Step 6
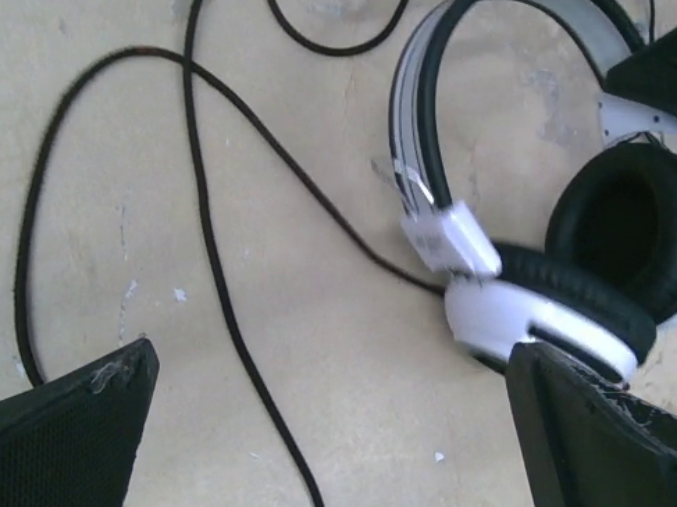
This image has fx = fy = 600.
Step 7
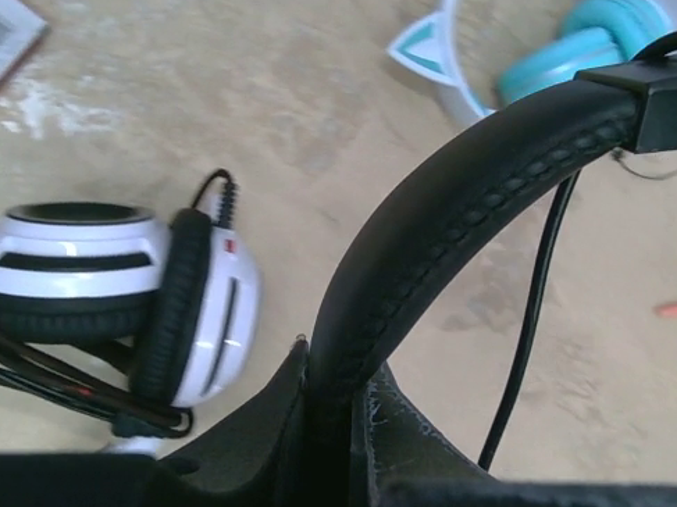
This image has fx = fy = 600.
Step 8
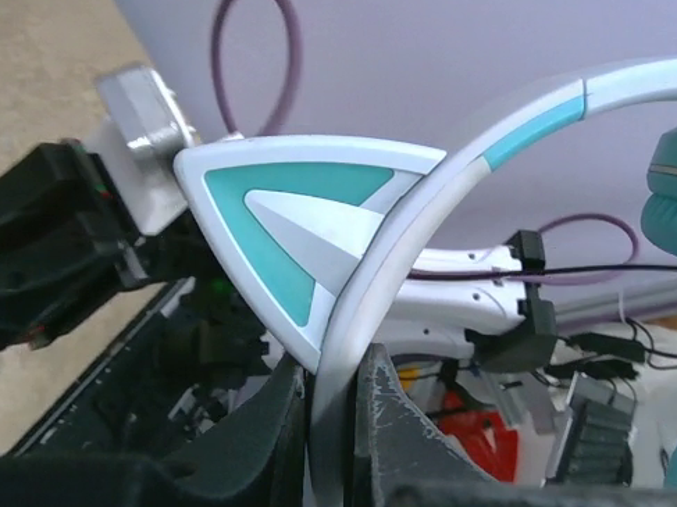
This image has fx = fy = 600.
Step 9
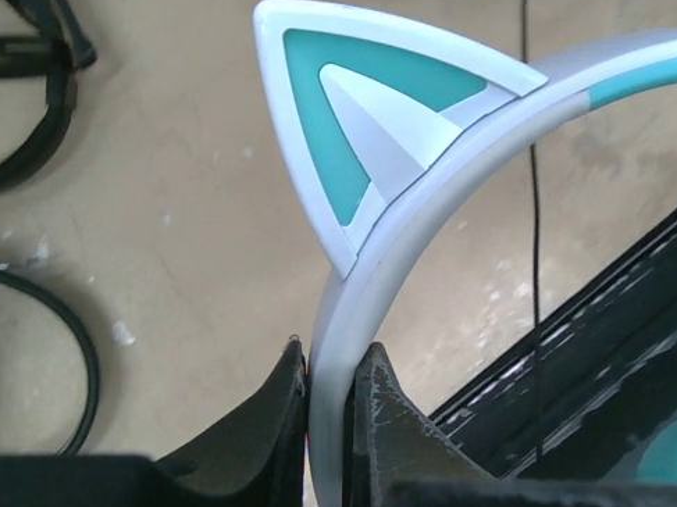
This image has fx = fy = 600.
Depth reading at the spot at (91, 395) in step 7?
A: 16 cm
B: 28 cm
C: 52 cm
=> B
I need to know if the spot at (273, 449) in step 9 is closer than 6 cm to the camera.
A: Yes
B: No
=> B
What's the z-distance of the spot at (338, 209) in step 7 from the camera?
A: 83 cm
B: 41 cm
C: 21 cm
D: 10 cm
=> B
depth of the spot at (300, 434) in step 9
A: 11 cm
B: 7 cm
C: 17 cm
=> A
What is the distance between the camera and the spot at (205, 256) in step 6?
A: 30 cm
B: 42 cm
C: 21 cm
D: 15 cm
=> A
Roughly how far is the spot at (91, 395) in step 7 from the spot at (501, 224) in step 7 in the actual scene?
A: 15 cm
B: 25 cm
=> B
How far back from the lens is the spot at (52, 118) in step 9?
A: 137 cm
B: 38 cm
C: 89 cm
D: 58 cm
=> B
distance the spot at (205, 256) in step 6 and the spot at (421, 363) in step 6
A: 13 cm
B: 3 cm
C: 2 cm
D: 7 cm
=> A
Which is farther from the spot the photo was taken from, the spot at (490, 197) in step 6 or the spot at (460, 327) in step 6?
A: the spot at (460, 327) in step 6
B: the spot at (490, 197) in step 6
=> B
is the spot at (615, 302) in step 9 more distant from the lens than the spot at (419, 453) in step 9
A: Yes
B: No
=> A
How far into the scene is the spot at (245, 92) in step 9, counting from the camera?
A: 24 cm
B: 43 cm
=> B
